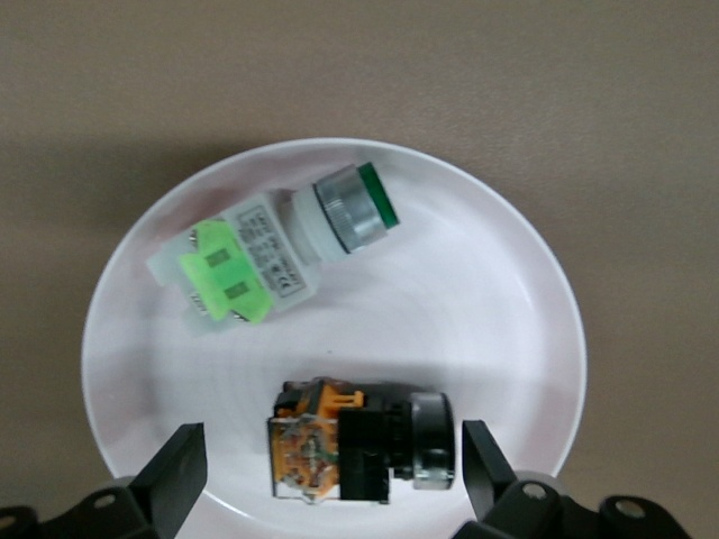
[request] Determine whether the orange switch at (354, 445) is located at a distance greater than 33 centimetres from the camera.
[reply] No.
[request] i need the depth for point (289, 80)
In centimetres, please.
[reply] 15.1
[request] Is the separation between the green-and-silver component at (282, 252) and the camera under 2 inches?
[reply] No.
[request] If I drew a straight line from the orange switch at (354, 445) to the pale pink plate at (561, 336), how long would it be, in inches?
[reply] 3.4
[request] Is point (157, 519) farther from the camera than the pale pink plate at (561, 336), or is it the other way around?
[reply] pale pink plate at (561, 336)
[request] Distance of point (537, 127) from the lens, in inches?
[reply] 6.2
